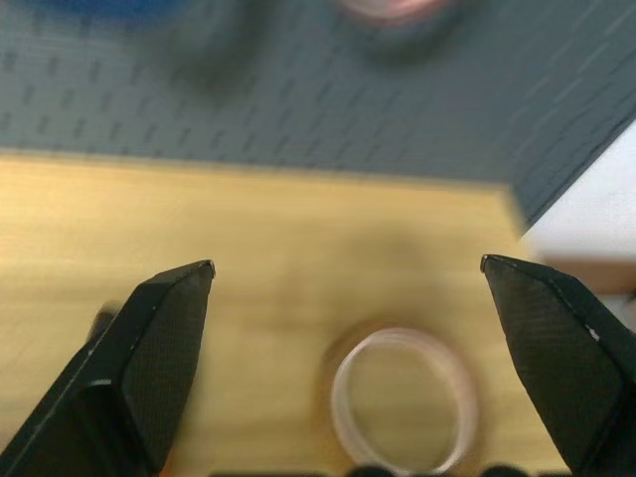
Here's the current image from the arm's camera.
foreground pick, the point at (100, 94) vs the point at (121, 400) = the point at (121, 400)
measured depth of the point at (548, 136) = 33.4cm
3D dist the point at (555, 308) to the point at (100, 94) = 30.3cm
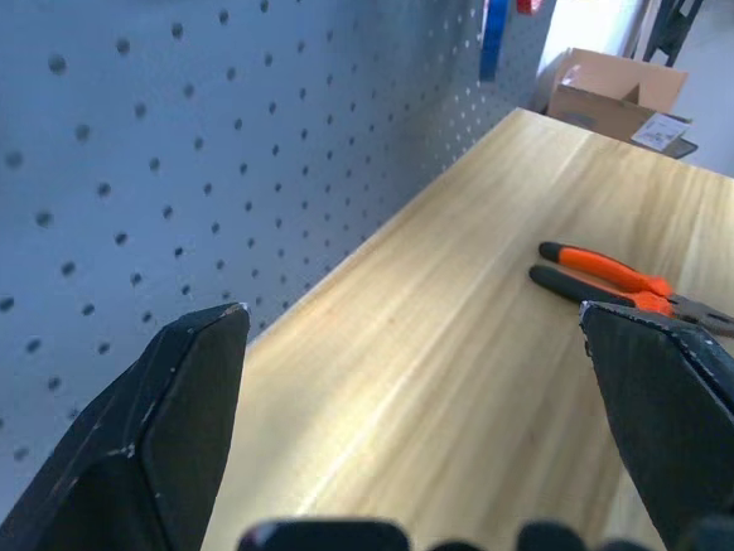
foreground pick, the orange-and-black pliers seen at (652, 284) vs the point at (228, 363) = the point at (228, 363)
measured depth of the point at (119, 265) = 22.1cm
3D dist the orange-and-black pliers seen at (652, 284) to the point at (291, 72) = 31.0cm
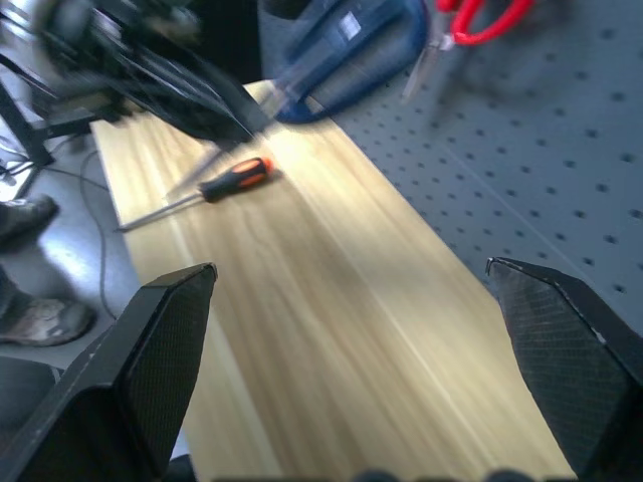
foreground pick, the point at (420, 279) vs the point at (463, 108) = the point at (463, 108)
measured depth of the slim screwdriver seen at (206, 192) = 42.5cm
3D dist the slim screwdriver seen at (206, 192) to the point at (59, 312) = 73.6cm
